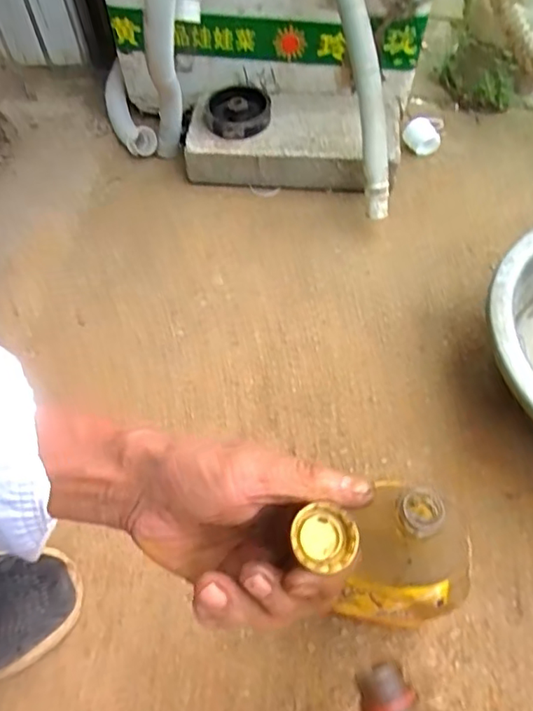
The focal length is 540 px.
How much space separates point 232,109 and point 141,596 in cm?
63.1

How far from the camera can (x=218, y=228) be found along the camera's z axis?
2.494ft

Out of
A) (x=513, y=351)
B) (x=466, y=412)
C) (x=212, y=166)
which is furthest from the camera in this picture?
(x=212, y=166)

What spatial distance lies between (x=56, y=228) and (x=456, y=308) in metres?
0.563

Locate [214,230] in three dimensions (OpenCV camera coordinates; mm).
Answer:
(-72, -174, 755)

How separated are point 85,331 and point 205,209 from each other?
0.252 meters

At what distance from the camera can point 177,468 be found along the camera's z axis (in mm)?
271

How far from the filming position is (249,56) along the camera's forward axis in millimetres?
771

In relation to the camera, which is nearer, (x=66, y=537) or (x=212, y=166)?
(x=66, y=537)

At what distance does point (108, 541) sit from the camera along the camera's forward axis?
0.521 m

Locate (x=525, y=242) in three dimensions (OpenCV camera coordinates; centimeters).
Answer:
(26.9, -11.7, 57.8)

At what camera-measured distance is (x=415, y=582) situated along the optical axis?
0.352 m

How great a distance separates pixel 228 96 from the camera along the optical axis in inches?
30.54

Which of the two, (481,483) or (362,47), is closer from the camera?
(481,483)

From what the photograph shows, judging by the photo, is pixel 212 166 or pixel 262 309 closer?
pixel 262 309

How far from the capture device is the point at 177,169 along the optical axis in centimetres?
81.9

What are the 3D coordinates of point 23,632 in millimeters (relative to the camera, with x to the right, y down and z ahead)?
(-199, 227, 432)

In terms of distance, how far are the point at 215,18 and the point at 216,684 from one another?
2.483 feet

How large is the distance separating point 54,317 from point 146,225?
18.9 centimetres

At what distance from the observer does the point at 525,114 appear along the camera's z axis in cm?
89.2

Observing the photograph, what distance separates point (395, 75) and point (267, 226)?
0.912 ft

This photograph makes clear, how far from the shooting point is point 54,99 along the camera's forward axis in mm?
878

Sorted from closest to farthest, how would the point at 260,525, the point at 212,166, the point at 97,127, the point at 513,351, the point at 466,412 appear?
1. the point at 260,525
2. the point at 513,351
3. the point at 466,412
4. the point at 212,166
5. the point at 97,127
